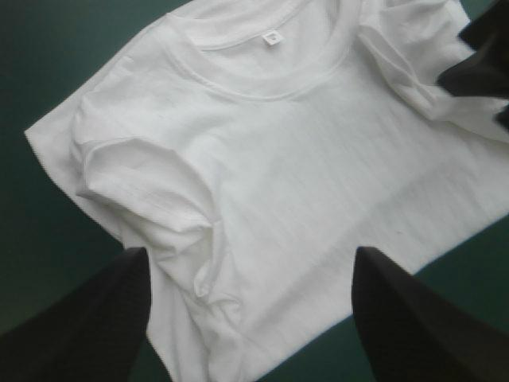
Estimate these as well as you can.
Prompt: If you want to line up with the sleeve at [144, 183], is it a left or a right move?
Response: left

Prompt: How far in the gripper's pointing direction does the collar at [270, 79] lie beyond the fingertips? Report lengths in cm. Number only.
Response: 25.9

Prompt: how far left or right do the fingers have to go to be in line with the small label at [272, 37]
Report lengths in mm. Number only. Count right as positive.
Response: 20

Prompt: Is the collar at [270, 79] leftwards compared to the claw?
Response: No.

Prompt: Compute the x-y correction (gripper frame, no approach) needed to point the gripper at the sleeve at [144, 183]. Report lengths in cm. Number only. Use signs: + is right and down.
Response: -7.8, 3.8

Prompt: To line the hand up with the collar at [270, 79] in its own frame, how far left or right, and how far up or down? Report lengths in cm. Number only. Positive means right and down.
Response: 1.8, -2.4

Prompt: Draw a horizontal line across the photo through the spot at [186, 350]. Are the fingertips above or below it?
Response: Above.

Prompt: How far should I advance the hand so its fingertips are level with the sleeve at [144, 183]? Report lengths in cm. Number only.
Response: 16.4

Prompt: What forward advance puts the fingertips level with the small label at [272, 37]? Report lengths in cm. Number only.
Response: 27.8

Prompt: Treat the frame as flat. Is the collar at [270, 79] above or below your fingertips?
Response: Above.

